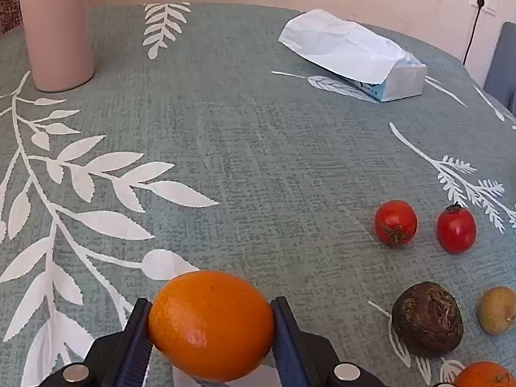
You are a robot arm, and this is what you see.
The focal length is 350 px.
Question: Which is it in the photo: is the tissue box near <406, 77> up or down from the orange near <209, 320>?
a: down
b: up
Answer: b

Question: With fingers that open to 7 cm, is the orange near <209, 320> too wide for the gripper to close around it?
a: No
b: Yes
Answer: a

Question: To get the orange near <209, 320> over to the tissue box near <406, 77>, would it have to go right or left in the image?
a: right
b: left
Answer: a

Question: From the camera's point of view, does the tissue box near <406, 77> need to move closer or farther to get to the orange near <209, 320>?
a: closer
b: farther
Answer: a

